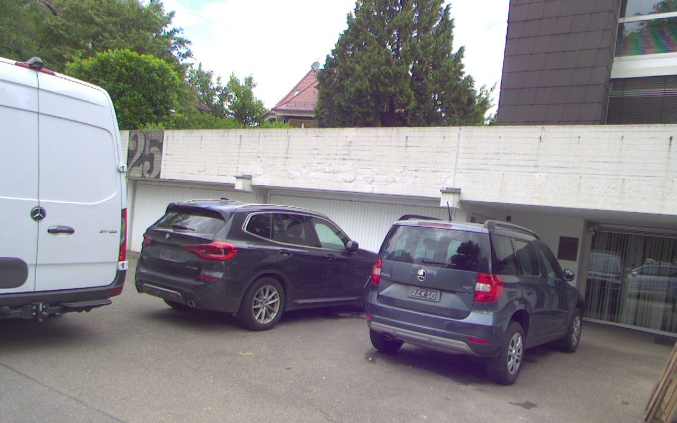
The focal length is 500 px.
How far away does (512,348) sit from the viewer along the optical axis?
4936 mm

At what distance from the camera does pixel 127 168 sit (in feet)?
18.7

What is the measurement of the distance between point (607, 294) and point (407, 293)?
6900 mm

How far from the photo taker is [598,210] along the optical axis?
780 cm

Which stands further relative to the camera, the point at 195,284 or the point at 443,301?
the point at 195,284

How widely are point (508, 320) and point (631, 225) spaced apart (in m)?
6.61

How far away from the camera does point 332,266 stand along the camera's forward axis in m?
7.79

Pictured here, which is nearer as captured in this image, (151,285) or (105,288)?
(105,288)

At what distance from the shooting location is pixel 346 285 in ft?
26.3

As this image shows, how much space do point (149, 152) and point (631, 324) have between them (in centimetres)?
1293

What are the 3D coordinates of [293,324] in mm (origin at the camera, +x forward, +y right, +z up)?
(7337, -654, -1593)

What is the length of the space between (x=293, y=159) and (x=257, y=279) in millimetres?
5523

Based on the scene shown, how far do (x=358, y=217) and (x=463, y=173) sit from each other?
2.87 meters

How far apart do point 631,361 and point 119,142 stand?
720 cm

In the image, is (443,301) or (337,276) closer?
(443,301)

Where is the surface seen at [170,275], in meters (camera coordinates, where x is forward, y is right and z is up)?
(6.57, -2.12, -0.79)

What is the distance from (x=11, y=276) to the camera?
4786 millimetres

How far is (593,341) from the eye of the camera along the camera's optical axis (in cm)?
804

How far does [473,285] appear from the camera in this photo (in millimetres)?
4936

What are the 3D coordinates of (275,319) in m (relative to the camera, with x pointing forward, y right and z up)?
(6.82, -0.84, -1.41)

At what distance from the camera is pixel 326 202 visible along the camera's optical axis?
1177 centimetres

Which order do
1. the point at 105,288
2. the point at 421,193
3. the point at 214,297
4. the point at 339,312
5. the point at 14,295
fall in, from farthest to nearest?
the point at 421,193, the point at 339,312, the point at 214,297, the point at 105,288, the point at 14,295

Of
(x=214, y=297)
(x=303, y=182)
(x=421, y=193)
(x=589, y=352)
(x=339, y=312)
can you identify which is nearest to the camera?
(x=214, y=297)
